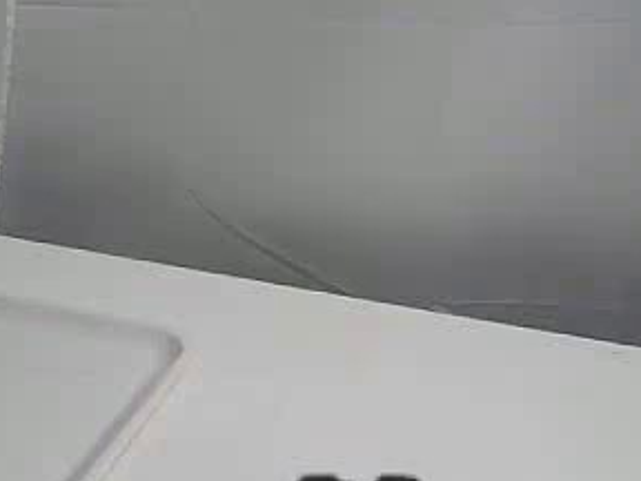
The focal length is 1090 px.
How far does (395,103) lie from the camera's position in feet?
2.583

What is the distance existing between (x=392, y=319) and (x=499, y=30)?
216 mm

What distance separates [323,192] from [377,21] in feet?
0.425

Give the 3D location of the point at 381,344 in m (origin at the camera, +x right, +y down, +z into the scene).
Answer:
(0.038, 0.064, 0.669)

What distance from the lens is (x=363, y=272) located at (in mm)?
828

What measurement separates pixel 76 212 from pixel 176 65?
14.3 cm

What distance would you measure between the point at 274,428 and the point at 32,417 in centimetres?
12.0

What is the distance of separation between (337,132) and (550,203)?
0.534 feet

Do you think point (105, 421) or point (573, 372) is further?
point (573, 372)

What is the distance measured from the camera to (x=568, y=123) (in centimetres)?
77.1

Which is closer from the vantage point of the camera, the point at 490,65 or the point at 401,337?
the point at 401,337

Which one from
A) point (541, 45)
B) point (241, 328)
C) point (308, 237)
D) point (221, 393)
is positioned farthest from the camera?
point (308, 237)

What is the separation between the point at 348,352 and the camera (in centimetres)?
65.3

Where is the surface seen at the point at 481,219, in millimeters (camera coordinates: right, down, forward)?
(118, -15, 801)

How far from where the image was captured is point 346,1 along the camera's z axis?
774 mm

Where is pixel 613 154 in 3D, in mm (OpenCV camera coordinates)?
(205, -60, 771)

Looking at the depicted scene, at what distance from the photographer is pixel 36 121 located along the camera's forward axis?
2.748 feet

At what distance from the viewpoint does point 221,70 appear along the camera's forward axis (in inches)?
31.66

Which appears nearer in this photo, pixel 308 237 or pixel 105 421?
pixel 105 421

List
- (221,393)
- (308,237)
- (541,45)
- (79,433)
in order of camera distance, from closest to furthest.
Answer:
1. (79,433)
2. (221,393)
3. (541,45)
4. (308,237)

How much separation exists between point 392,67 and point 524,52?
0.091 metres

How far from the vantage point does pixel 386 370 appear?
63.7 centimetres

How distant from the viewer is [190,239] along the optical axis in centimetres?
84.5
